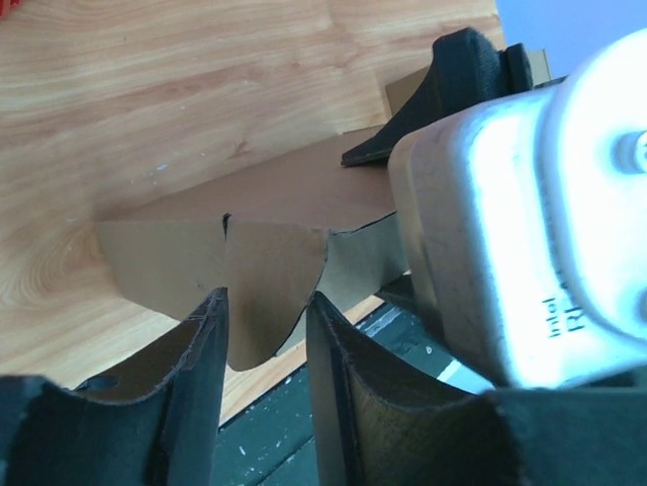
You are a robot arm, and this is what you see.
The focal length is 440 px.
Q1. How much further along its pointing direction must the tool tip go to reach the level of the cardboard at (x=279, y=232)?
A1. 0.8 centimetres

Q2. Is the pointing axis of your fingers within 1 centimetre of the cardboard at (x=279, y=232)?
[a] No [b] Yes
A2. a

